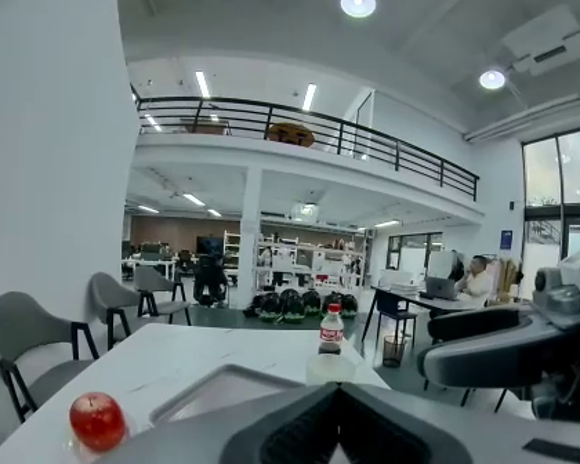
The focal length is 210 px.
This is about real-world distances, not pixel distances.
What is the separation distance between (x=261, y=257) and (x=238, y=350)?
10.055 ft

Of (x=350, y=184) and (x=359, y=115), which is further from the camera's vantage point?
(x=359, y=115)

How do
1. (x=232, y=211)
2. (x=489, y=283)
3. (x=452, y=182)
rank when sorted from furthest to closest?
1. (x=232, y=211)
2. (x=452, y=182)
3. (x=489, y=283)

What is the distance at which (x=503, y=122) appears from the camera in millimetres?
2932

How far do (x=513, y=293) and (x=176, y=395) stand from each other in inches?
194.47

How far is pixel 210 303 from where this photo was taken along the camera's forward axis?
130.75 inches

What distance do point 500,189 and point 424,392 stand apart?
190.08 inches

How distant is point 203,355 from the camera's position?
471mm

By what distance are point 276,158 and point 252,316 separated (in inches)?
99.17

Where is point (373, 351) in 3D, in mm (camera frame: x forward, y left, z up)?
(1893, -889, -1295)

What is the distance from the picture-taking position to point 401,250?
19.146 ft

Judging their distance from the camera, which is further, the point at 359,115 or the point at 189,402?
the point at 359,115

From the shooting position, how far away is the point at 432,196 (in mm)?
3658

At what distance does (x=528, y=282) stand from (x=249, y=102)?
6.351 m

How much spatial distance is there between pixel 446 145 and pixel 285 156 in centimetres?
372.2

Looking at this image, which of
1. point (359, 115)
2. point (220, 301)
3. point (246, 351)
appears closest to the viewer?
point (246, 351)

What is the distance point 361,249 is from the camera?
3585mm

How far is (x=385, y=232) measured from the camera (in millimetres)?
6093

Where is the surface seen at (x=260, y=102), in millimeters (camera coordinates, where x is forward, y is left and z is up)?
(3756, 599, 2372)

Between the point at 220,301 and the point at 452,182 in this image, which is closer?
the point at 220,301

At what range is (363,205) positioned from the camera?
4739mm

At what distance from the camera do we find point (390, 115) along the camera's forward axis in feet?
13.061

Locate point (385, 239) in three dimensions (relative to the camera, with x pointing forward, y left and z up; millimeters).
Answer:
(6062, -2957, -156)
